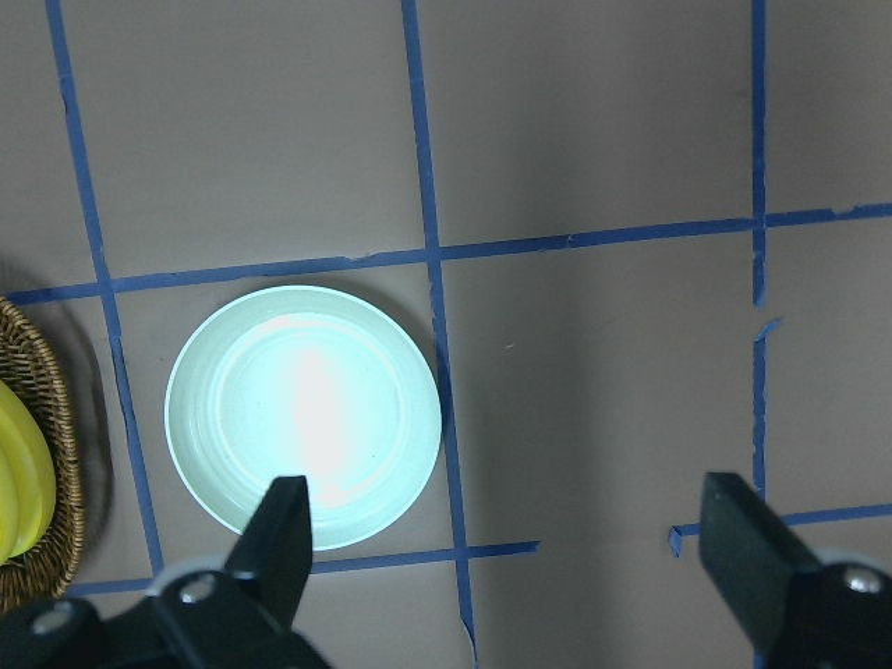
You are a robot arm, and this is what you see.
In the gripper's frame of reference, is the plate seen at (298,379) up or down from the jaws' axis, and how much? 6.1 cm down
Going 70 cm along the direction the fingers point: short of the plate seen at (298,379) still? no
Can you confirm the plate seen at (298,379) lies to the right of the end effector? no
